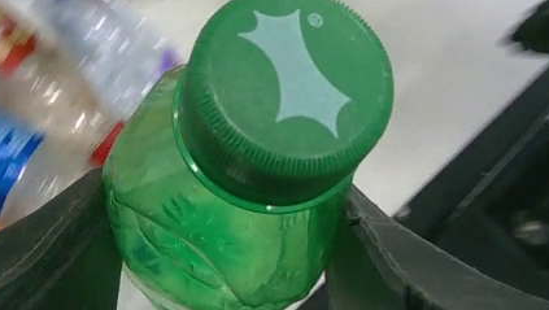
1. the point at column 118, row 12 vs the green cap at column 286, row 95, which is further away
Farther: the point at column 118, row 12
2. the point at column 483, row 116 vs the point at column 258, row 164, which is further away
Farther: the point at column 483, row 116
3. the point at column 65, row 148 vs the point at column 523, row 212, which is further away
Farther: the point at column 523, row 212
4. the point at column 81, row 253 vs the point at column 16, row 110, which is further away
Farther: the point at column 16, row 110
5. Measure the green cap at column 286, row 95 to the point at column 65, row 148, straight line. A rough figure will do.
Looks like 29 centimeters.
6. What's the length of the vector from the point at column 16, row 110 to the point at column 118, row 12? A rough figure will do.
Best guess: 11 centimeters.
